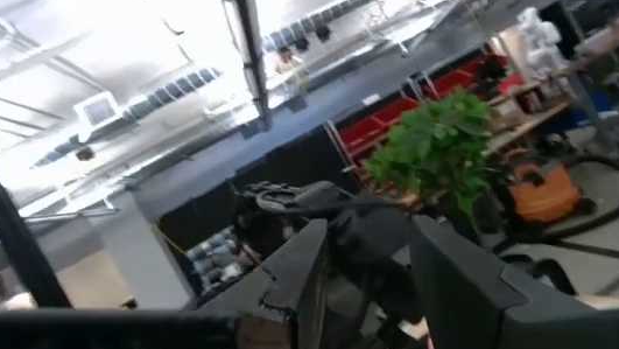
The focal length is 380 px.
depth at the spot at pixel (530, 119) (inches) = 122.4
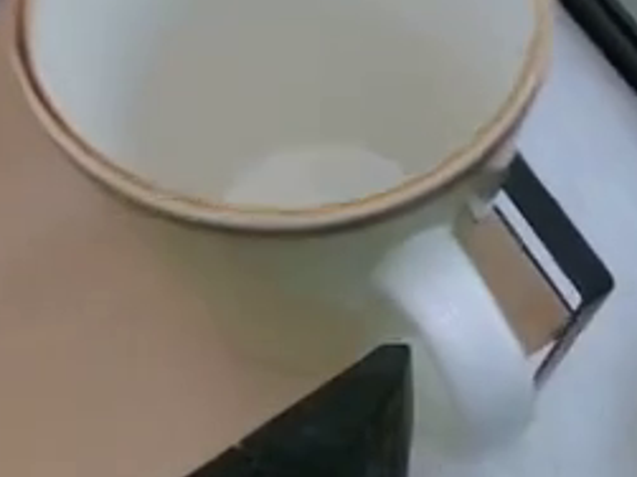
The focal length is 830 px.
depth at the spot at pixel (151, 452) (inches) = 9.1
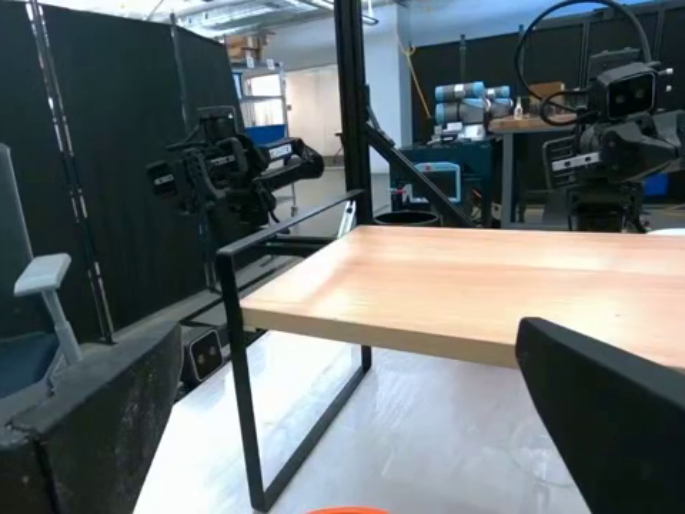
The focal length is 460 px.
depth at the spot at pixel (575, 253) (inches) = 12.2
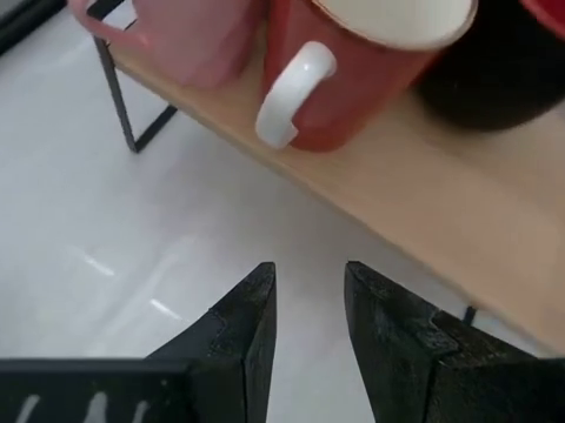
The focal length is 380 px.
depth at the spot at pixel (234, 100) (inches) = 10.7
